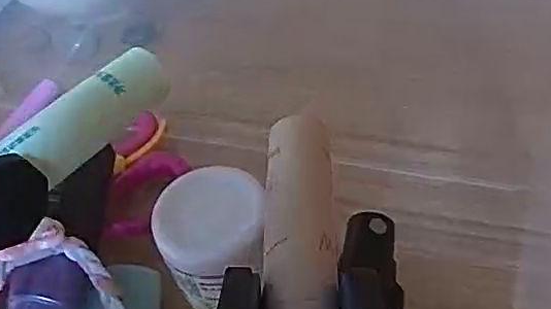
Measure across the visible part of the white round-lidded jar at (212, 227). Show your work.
True size ≈ 3.1 cm
Opposite edges: (170, 275), (256, 180)
Apparent size = √((256 − 170)² + (275 − 180)²) = 128 px
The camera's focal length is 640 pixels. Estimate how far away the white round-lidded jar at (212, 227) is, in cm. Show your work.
Distance = focal length × true size ÷ apparent size = 640 × 3.1 ÷ 128 = 15.5 cm
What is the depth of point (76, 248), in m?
0.166
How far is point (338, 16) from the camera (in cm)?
19.2
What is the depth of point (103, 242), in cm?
20.4
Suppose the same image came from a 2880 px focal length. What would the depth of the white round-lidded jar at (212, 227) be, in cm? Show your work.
Distance = focal length × true size ÷ apparent size = 2880 × 3.1 ÷ 128 = 69.8 cm
